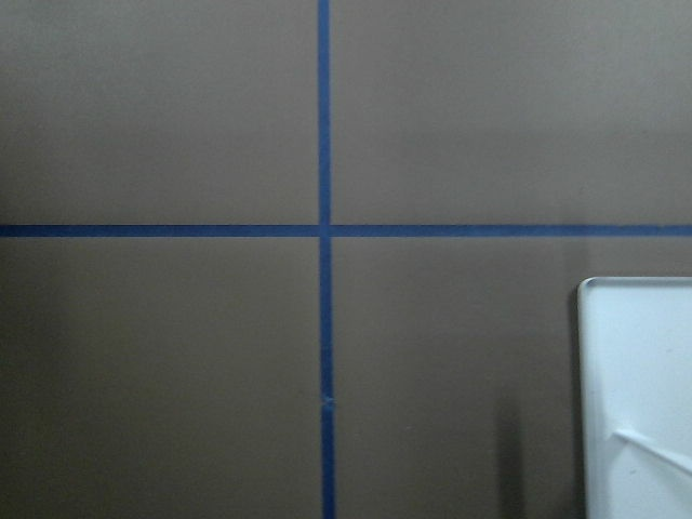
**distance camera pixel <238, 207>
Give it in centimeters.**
Approximately 40.3 centimeters

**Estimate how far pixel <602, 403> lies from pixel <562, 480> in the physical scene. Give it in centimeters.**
Approximately 6.7 centimeters

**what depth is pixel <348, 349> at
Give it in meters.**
Approximately 0.394 meters

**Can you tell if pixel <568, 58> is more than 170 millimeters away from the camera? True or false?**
True

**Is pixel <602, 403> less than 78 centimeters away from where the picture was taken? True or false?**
True

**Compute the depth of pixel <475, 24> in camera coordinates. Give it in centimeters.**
Approximately 41.3 centimeters

